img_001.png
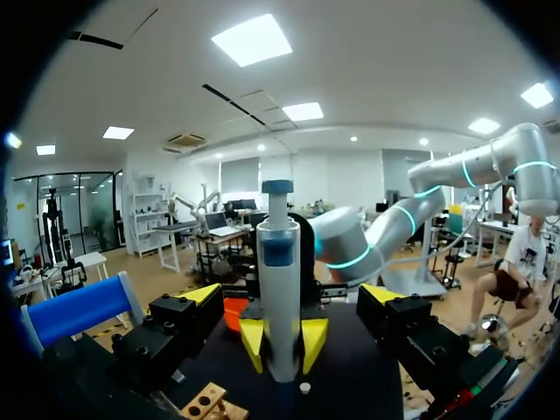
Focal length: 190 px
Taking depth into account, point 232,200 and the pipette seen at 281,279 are 6.36 m apart.
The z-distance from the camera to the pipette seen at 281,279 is 0.10 m.
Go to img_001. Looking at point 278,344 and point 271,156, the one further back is point 271,156.
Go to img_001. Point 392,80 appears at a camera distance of 1.55 m.
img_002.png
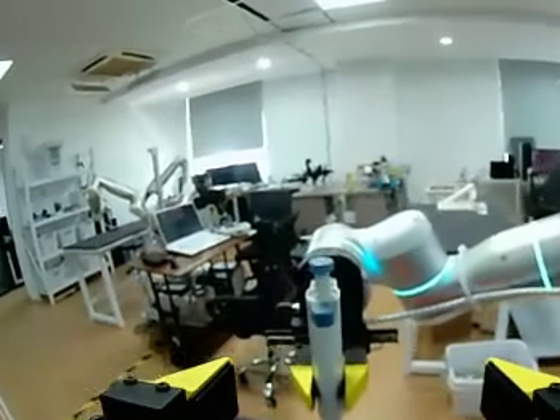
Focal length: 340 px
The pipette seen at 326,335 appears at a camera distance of 0.23 m.
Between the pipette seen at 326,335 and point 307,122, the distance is 5.20 m.
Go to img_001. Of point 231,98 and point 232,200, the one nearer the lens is point 231,98.
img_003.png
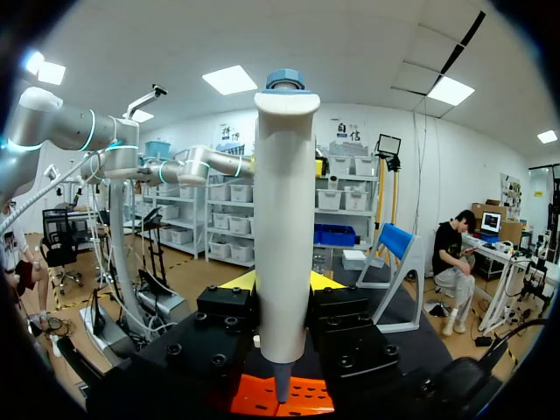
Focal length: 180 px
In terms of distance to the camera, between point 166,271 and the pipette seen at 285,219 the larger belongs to point 166,271.
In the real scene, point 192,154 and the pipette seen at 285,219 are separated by 0.80 m, point to point.
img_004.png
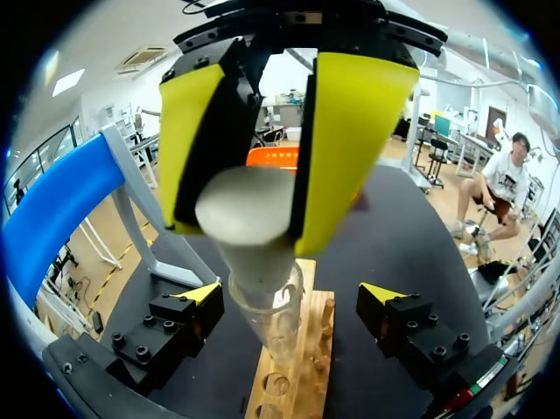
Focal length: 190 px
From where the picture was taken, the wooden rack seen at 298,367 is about 0.16 m away.
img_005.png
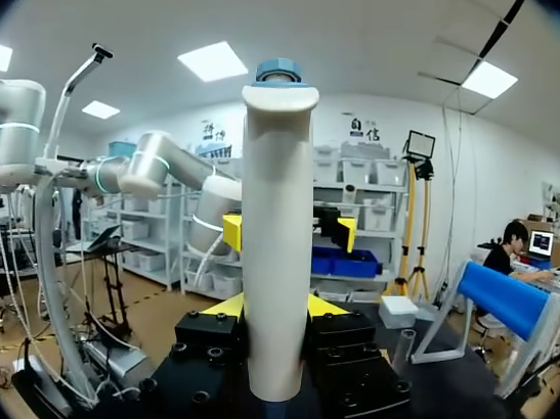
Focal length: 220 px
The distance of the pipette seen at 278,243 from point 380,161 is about 2.01 m.
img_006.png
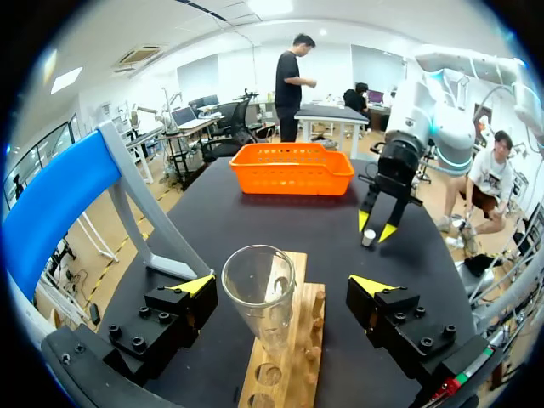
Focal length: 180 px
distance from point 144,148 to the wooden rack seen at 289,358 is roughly 5.31 m
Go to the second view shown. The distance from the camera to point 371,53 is 4.13 m.
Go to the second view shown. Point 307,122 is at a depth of 5.21 m.
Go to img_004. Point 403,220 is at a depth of 0.37 m.
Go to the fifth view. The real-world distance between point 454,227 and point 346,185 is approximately 1.67 m.
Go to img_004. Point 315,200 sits 0.06 m from the camera.
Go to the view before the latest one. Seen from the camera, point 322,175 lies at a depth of 2.02 m.
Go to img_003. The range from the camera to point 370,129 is 2.46 m.
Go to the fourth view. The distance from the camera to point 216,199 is 0.07 m.
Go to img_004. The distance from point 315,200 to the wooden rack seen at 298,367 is 0.20 m.
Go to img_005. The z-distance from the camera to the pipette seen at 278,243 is 0.07 m.
